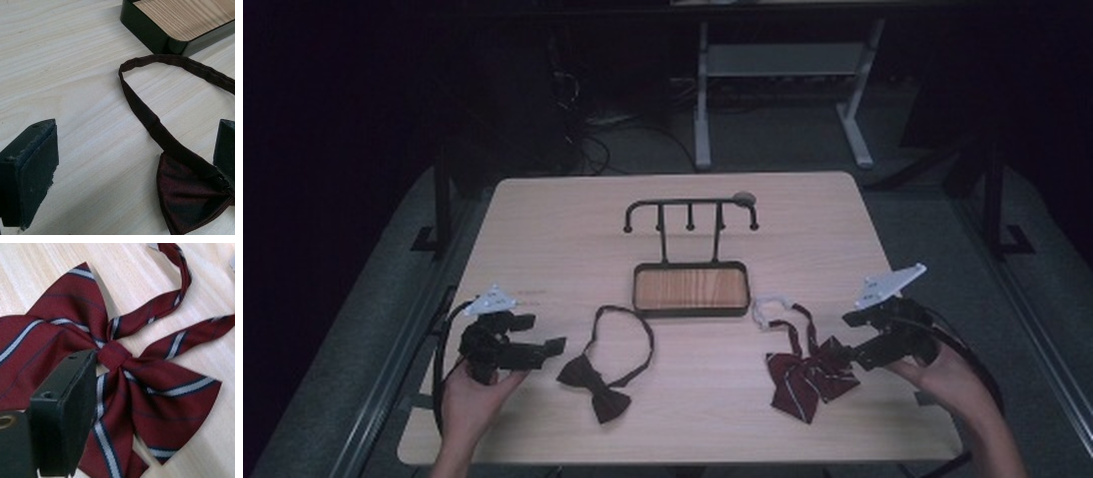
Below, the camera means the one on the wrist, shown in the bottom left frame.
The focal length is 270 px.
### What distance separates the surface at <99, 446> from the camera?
Around 15.0 cm.

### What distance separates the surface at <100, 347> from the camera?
Around 16.1 cm.

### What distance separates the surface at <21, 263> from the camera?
Around 19.4 cm.

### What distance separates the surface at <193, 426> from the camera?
Around 15.3 cm.

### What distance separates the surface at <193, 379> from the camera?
Around 14.9 cm.

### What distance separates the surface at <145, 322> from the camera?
Around 17.0 cm.

